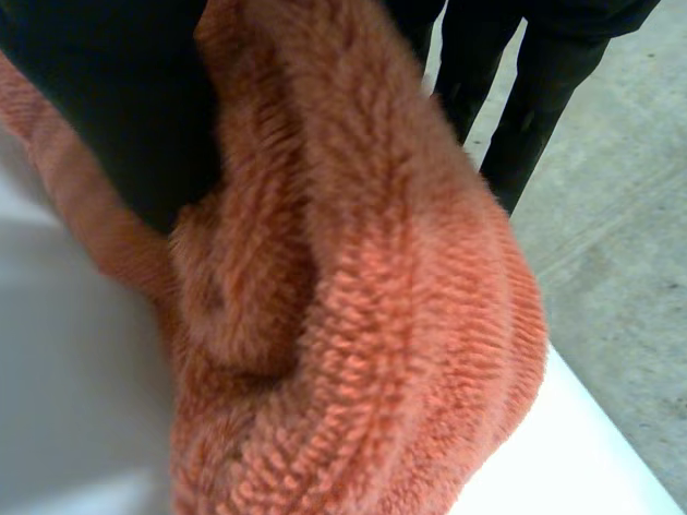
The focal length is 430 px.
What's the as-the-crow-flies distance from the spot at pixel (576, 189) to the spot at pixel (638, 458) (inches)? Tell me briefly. Somewhere around 13.1 in.
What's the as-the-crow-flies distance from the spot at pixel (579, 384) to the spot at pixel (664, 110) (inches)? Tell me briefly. Somewhere around 13.8 in.
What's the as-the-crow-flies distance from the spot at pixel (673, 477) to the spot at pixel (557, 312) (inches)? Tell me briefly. Somewhere around 8.4 in.
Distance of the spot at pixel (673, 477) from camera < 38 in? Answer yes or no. Yes
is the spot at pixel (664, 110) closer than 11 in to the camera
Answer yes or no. No
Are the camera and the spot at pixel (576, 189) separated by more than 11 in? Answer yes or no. Yes
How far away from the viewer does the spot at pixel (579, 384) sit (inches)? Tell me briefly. About 20.7 in.
